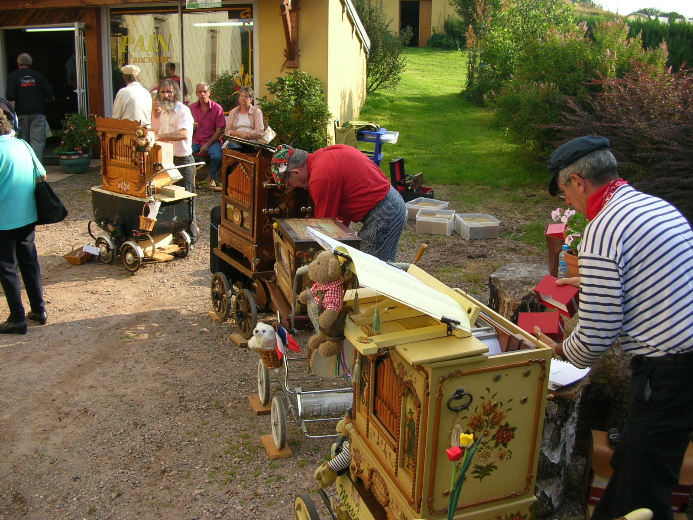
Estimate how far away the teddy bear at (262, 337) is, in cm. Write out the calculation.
Opposite edges: (248, 340), (276, 340)
True size ≈ 13.8 cm
Apparent size = 276 - 248 = 28 px
Focal length ≈ 700 px
Distance = focal length * true size / apparent size = 700 * 13.8 / 28 = 345.0 cm
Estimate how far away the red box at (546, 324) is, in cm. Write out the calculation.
Opposite edges: (517, 325), (564, 325)
True size ≈ 14.6 cm
Apparent size = 564 - 517 = 47 px
Distance = focal length * true size / apparent size = 700 * 14.6 / 47 = 217.4 cm
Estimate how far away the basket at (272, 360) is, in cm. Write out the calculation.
Opposite edges: (258, 349), (282, 366)
True size ≈ 14.6 cm
Apparent size = sqrt((282 - 258)^2 + (366 - 349)^2) = 29 px
Distance = focal length * true size / apparent size = 700 * 14.6 / 29 = 352.4 cm
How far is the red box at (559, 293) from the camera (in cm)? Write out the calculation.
Opposite edges: (534, 288), (577, 310)
True size ≈ 17.1 cm
Apparent size = sqrt((577 - 534)^2 + (310 - 288)^2) = 48 px
Distance = focal length * true size / apparent size = 700 * 17.1 / 48 = 249.4 cm
